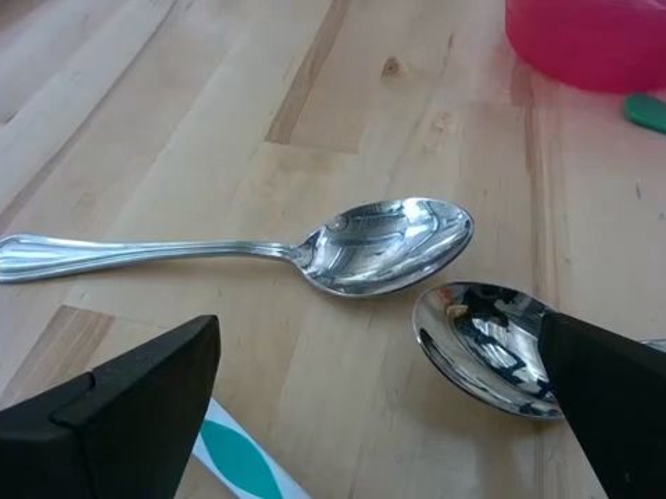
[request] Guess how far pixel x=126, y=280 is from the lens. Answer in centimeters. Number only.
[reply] 16.9
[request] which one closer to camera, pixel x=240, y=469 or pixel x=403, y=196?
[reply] pixel x=240, y=469
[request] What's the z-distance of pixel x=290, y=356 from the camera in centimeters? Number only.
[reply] 14.9
